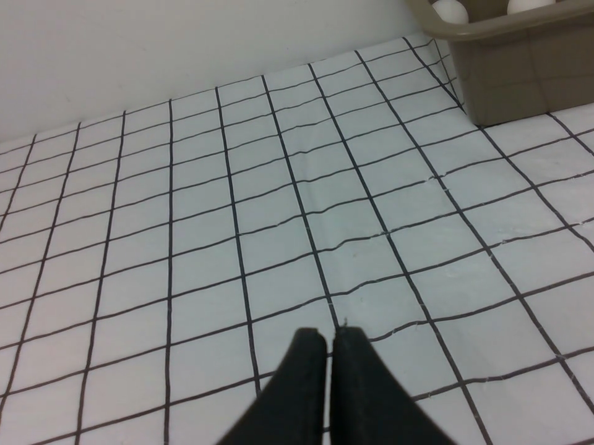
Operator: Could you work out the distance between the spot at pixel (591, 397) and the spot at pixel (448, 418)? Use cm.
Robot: About 6.3 cm.
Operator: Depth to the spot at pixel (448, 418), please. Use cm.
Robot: I'd estimate 25.1 cm.
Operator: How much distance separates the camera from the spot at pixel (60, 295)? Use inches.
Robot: That's 14.7 in.
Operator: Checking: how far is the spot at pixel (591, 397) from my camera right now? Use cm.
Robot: It's about 24.4 cm away.
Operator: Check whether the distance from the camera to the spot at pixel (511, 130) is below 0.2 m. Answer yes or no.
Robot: no
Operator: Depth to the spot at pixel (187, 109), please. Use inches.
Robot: 21.5 in, roughly.
